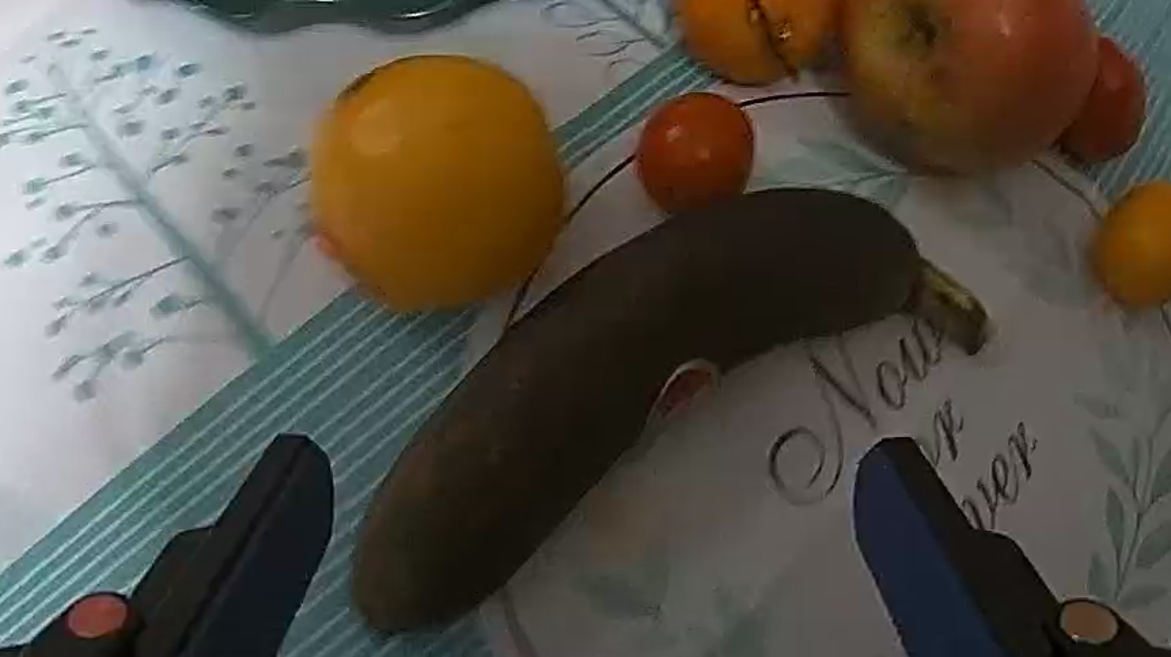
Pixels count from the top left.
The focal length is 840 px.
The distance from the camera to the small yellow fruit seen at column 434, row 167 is 5.9 inches.
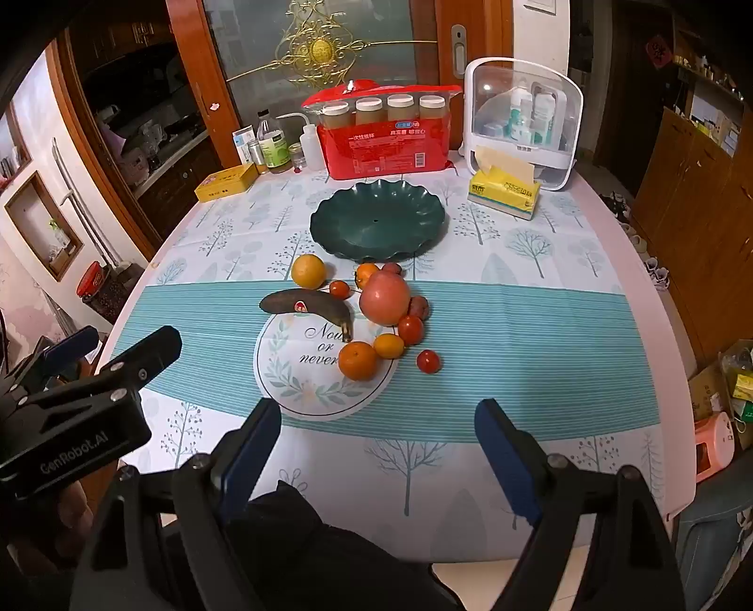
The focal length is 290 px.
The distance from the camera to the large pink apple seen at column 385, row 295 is 13.5 inches.
